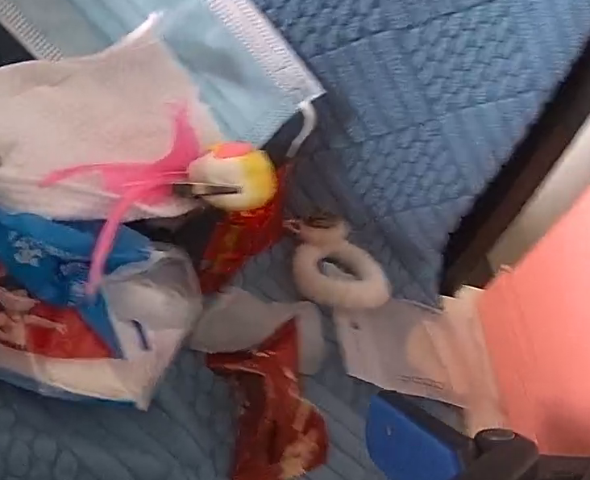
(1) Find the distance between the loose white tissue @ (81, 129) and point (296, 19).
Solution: about 4.9 inches
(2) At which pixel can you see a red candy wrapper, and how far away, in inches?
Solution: (275, 427), 10.1 inches
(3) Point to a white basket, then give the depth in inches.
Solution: no white basket visible
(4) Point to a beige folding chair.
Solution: not in the image
